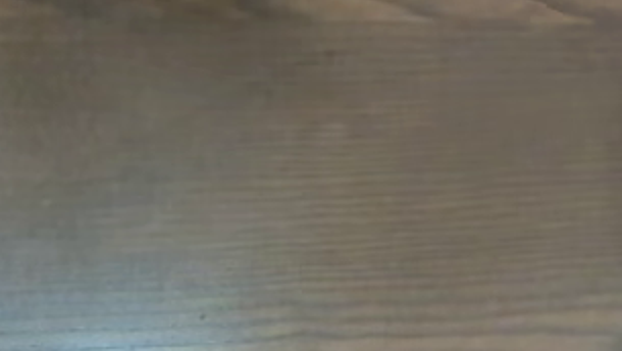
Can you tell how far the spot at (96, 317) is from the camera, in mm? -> 289 mm.
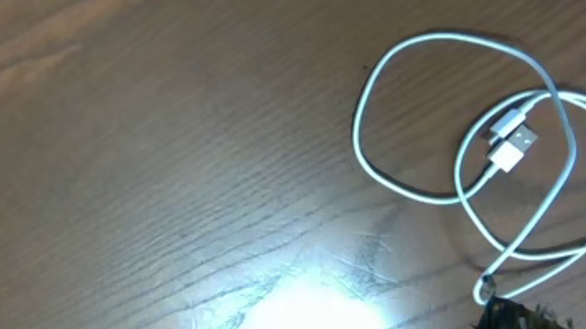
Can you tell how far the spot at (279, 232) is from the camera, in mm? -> 329 mm.
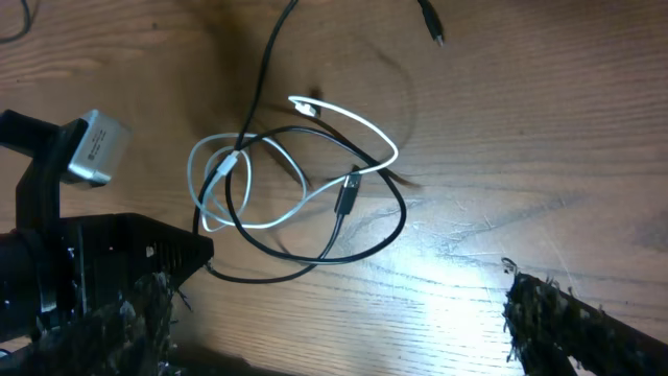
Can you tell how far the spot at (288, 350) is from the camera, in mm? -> 380 mm.
